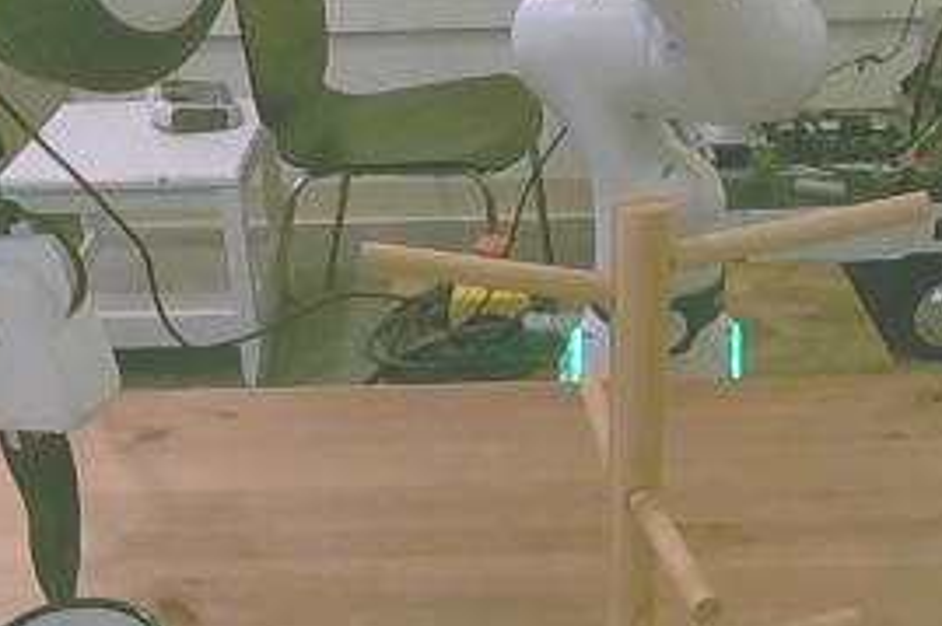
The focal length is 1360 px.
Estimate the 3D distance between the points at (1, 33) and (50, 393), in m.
0.139
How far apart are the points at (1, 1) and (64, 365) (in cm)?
13.9
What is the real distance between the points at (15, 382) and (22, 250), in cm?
5.5
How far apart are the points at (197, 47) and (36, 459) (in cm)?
19.0
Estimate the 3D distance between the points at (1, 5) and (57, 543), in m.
0.241
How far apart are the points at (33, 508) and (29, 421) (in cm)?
5.1
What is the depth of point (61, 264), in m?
0.538
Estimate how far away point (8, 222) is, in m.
0.535
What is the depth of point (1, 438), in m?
0.587
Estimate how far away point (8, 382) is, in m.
0.559
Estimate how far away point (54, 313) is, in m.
0.543
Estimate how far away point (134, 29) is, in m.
0.504
